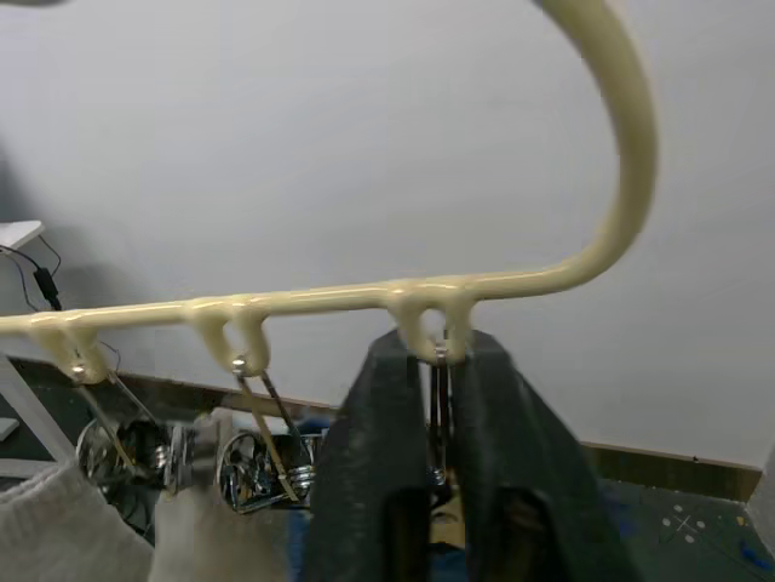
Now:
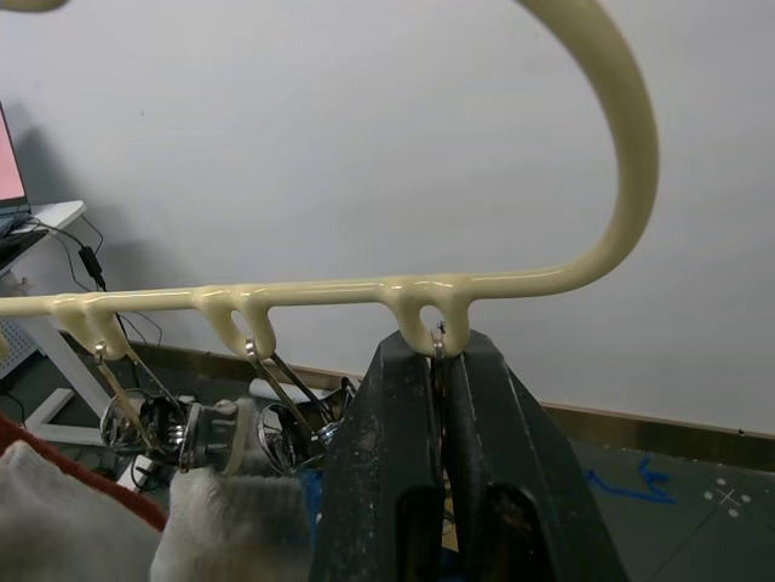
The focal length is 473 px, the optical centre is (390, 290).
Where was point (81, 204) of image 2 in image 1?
[39, 224]
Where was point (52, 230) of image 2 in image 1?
[6, 250]
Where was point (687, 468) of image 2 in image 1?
[646, 495]
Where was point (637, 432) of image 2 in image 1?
[598, 459]
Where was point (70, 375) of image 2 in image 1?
[18, 404]
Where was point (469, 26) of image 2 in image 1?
[438, 65]
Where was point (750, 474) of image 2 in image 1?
[704, 500]
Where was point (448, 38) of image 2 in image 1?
[418, 75]
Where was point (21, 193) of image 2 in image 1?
out of view
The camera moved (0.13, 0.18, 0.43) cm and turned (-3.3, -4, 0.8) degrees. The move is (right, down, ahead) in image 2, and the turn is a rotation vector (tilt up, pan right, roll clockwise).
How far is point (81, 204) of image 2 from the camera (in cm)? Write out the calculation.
Same point in image 1: (39, 224)
Lens distortion: too large to triangulate
Depth by eye ≈ 95.7 cm
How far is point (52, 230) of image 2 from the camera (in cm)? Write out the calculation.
Same point in image 1: (6, 250)
Lens distortion: too large to triangulate
Depth by eye ≈ 90.1 cm
